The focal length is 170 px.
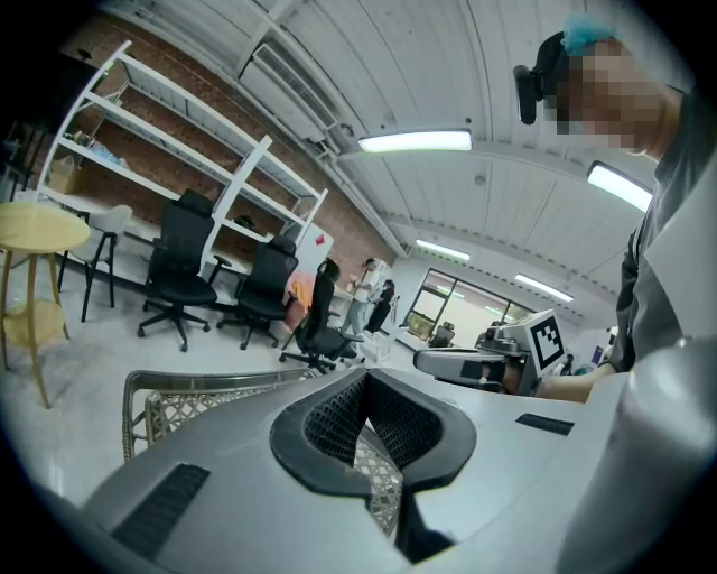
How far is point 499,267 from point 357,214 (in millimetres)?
3592

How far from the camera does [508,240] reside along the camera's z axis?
2.386m

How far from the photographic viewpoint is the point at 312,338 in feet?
4.414

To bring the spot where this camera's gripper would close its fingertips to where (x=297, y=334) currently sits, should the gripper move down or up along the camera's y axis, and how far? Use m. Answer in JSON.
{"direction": "down", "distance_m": 0.385}

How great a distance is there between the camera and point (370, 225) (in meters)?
4.072

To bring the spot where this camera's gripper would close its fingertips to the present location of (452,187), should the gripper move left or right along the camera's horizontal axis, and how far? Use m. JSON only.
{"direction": "right", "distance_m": 1.281}

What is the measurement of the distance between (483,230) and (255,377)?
11.516 ft

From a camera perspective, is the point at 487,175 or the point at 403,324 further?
the point at 403,324

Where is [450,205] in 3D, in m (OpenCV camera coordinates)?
(1.460, -1.348, 2.506)

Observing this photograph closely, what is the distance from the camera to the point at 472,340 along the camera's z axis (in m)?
4.204

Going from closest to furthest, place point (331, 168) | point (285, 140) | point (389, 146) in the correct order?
1. point (389, 146)
2. point (285, 140)
3. point (331, 168)

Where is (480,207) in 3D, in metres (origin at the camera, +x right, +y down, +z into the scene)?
(1.769, -1.191, 2.154)

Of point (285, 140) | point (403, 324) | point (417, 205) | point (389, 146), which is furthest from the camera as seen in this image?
point (403, 324)

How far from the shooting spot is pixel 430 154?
63.89 inches

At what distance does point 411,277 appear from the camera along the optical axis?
210.65 inches

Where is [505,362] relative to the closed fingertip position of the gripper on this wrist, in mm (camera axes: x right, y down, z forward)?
(162, 38, 48)

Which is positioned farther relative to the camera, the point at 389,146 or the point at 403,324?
the point at 403,324

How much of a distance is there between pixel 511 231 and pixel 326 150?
3.093 m

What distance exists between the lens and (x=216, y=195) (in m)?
1.569

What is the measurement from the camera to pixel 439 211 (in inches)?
111.21

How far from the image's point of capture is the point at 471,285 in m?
4.466

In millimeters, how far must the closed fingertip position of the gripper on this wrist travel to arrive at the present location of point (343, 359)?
2339

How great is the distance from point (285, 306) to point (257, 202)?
4.870ft

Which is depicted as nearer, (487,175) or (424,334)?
(487,175)

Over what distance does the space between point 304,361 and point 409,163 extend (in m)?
2.859

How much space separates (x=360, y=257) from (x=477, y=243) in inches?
103.09

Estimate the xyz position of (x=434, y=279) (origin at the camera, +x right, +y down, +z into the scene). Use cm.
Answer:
(223.5, -20.6, 515.2)
